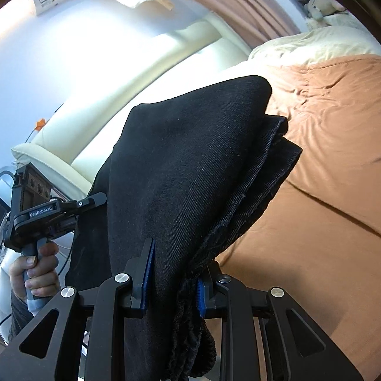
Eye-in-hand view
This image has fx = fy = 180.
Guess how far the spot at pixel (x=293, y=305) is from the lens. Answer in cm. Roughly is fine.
Estimated at 5 cm.
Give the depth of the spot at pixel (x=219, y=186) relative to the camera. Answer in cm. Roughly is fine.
I'd say 8 cm.
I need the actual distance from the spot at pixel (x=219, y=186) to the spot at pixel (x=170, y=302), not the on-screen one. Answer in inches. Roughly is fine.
I get 2 in.
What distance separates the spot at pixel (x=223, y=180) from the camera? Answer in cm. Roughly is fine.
I'd estimate 8 cm.
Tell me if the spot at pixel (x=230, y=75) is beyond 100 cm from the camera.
nope
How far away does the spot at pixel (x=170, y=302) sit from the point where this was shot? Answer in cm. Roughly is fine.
The spot at pixel (x=170, y=302) sits about 8 cm away.
